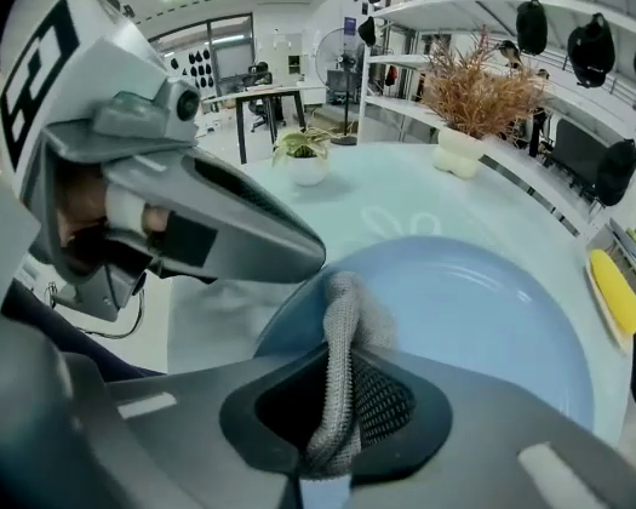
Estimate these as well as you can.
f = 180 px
Has the surface at [448, 249] got more than 230 millimetres of space between it and the camera? Yes or no?
No.
Report the depth value at the grey knitted cloth at [345, 306]. (Unit: mm) Roughly is fine. Leave out the unit.
112
Is the surface at [258, 226] more in the foreground than the surface at [326, 297]? Yes or no?
Yes.
